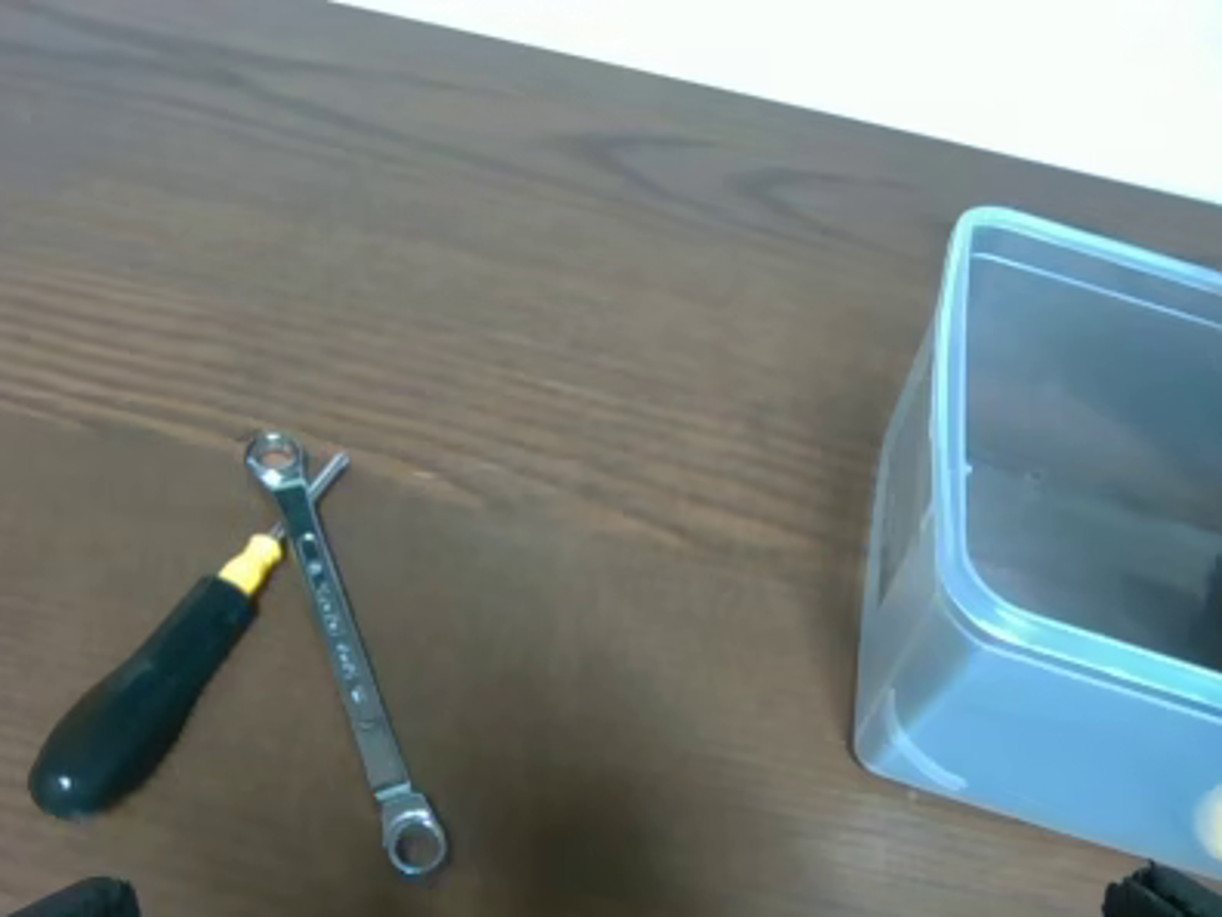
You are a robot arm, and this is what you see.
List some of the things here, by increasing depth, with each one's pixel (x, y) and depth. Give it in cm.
1. black yellow screwdriver: [115, 736], 26.0 cm
2. silver wrench: [415, 838], 27.4 cm

